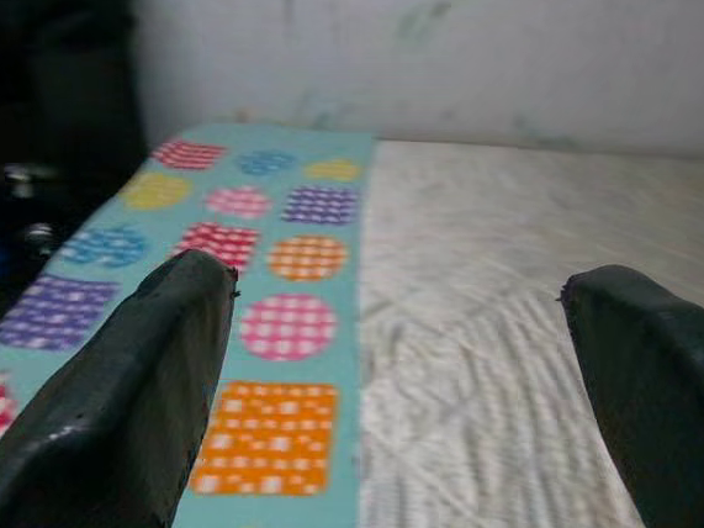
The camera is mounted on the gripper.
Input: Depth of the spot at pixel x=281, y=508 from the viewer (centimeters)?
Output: 46.8 cm
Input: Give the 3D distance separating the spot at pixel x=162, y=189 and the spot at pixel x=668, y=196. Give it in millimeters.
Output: 1035 mm
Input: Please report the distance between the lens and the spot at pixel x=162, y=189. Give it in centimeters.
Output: 96.0 cm
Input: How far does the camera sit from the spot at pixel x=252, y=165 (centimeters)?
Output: 107.1 cm
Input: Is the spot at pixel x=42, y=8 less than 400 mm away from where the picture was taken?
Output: No
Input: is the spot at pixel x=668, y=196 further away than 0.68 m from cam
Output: Yes
